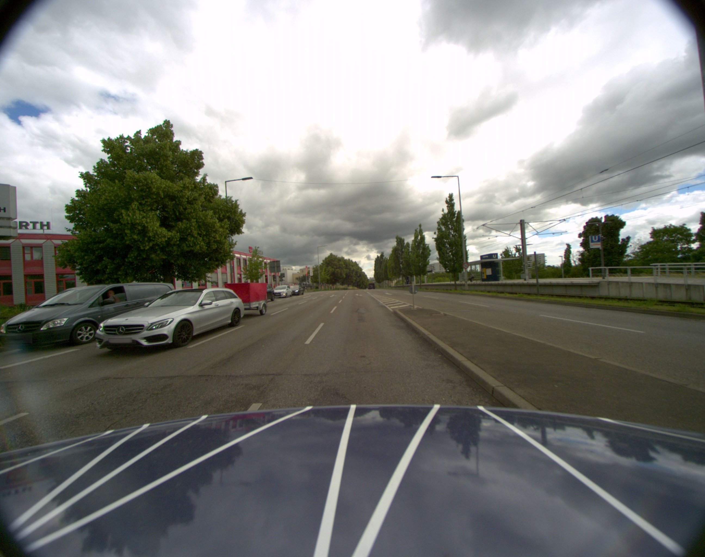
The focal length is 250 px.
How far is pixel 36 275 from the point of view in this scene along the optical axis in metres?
24.8

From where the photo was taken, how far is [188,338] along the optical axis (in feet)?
21.3

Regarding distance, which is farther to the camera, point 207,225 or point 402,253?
point 402,253

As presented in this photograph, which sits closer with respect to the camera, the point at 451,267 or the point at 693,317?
the point at 693,317

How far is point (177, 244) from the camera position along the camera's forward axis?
13.8 metres

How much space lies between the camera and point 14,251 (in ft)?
79.0

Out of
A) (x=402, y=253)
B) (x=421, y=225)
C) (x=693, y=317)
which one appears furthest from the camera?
(x=402, y=253)

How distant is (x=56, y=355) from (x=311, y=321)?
286 inches

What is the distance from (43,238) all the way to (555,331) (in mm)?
41892

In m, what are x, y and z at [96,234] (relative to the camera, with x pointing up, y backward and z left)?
(2.69, -14.16, 14.73)

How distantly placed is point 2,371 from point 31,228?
33.2m

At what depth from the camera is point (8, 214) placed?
15343 mm

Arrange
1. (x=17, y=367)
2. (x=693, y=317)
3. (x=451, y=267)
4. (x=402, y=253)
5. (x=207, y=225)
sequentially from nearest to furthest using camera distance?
(x=17, y=367) → (x=693, y=317) → (x=207, y=225) → (x=451, y=267) → (x=402, y=253)

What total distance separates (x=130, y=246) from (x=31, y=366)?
9712 millimetres

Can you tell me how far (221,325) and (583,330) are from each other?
11.2 metres

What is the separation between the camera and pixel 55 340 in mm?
6699

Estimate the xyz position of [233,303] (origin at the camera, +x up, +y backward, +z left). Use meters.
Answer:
(-0.81, -9.15, 4.44)

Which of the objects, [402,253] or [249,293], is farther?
[402,253]

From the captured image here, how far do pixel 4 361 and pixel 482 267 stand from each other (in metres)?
38.0

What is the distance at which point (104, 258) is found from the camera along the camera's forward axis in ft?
42.9

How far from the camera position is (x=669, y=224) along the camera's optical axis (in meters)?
55.0

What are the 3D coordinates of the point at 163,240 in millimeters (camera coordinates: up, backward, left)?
(1996, -12067, 9298)

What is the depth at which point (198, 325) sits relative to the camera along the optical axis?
6970 millimetres
